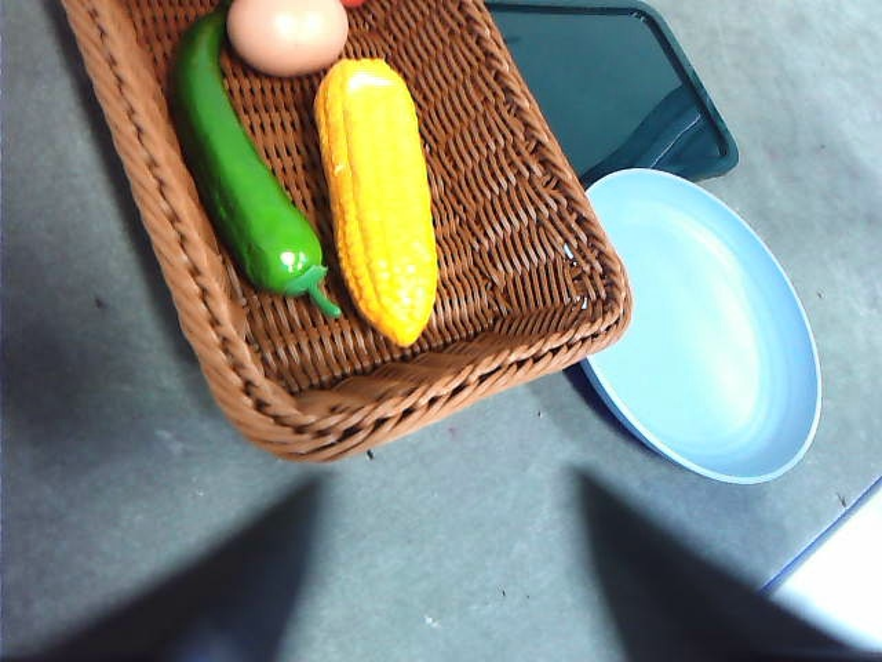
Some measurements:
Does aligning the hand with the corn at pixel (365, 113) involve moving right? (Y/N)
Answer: N
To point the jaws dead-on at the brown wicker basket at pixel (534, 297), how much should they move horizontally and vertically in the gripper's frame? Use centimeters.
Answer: right by 4.1, down by 2.5
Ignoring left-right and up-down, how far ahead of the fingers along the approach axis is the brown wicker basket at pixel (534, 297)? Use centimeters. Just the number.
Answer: 20.3
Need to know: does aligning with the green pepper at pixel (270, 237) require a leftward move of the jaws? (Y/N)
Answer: Y
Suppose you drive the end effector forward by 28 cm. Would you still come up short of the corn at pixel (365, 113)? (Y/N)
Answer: N
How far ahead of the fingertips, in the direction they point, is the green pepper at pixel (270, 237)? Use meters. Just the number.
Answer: 0.143
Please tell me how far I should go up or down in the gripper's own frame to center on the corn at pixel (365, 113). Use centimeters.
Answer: up by 6.4
